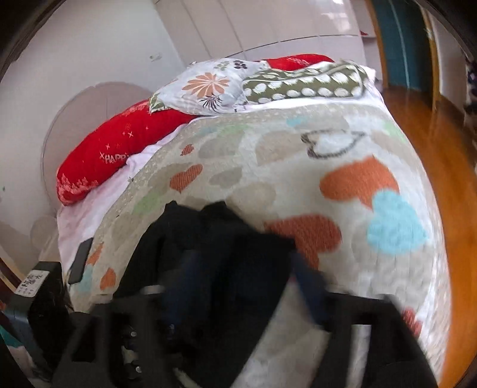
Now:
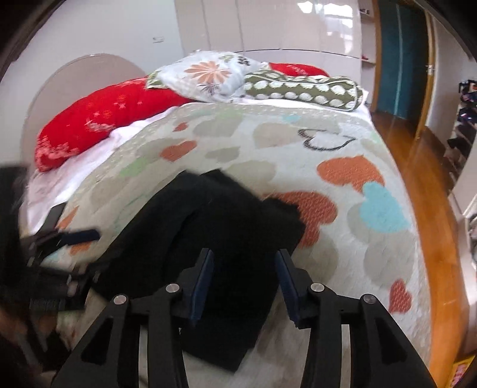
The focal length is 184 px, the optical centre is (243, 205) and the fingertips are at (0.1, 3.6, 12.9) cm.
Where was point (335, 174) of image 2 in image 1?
[340, 188]
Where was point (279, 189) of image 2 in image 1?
[280, 215]
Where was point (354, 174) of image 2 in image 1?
[363, 183]
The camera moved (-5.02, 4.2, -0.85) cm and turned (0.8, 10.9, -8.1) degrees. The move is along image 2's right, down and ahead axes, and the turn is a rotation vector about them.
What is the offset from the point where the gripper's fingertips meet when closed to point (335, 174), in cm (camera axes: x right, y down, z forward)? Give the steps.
Same point in image 1: (340, 188)
Lens distortion: significant, but it mostly cancels in the depth
Corrected for the turn = (340, 188) rotated by (-0.8, -10.9, 8.1) degrees = (300, 202)
Shift in x = 300 − 335 = -35 px
Pixels from centre = 300 − 243 = 57 px
Depth = (focal length × move right − pixels from centre × move ahead) / shift = (184 × (-5.02) − 57 × (-0.85)) / (-35) = (-923.68 − (-48.45)) / (-35) = -875.23 / (-35) = 25.0 cm
Right of the camera ≈ 13.9 cm
Down from the camera ≈ -4.7 cm
Offset = (right, down, depth) − fingertips = (13.9, -4.7, 25.0) − (0.1, 3.6, 12.9) = (13.8, -8.3, 12.1) cm
Between the fingers? no
